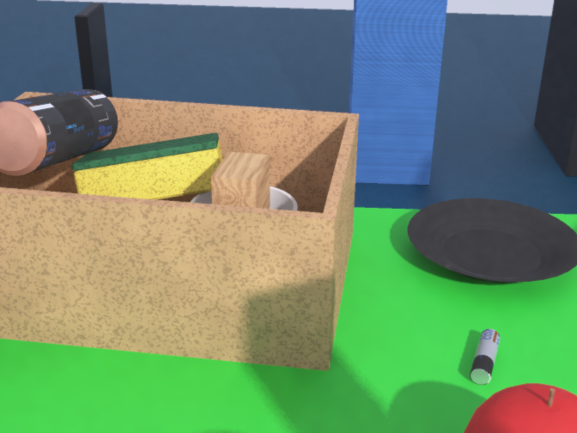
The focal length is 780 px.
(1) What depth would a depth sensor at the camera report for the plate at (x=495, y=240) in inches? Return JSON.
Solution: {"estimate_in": 28.1}
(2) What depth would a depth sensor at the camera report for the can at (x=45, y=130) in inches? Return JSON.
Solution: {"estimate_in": 22.1}
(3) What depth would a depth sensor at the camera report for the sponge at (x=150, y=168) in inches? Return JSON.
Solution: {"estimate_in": 24.1}
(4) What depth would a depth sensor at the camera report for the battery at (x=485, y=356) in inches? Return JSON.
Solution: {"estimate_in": 21.4}
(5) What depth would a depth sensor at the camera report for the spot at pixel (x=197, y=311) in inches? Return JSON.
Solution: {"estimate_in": 21.5}
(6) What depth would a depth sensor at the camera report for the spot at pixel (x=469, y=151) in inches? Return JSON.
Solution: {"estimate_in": 112.8}
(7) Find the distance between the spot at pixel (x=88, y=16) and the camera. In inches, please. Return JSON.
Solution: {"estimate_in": 84.6}
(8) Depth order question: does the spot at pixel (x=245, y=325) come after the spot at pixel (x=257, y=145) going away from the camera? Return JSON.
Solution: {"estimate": false}
